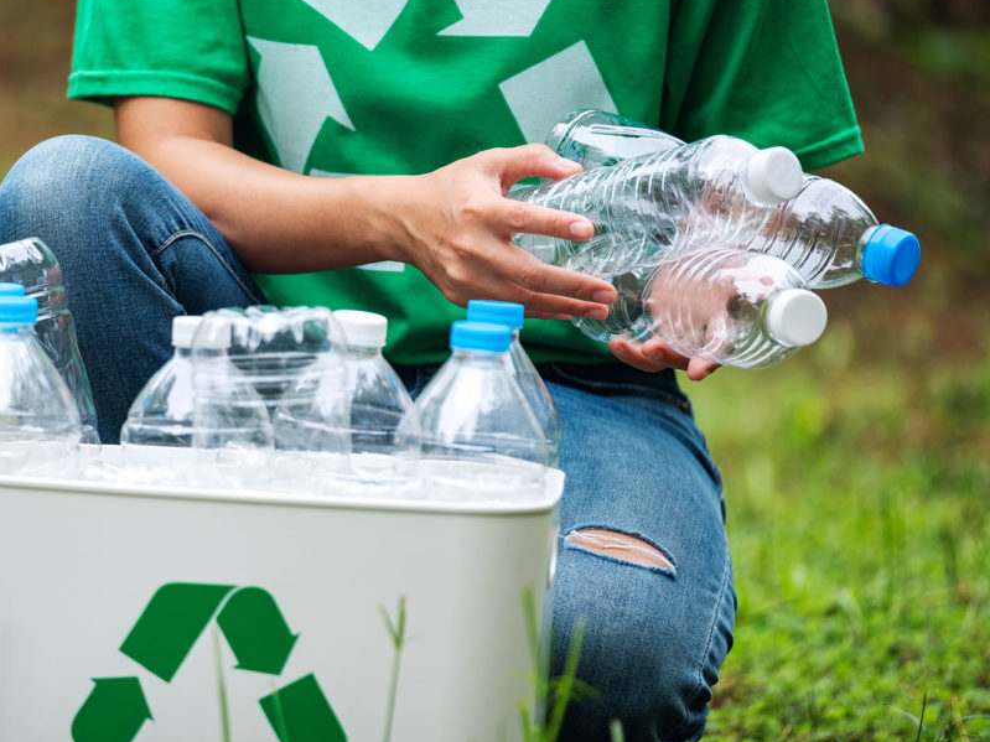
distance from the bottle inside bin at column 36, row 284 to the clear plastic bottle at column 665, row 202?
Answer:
343 mm
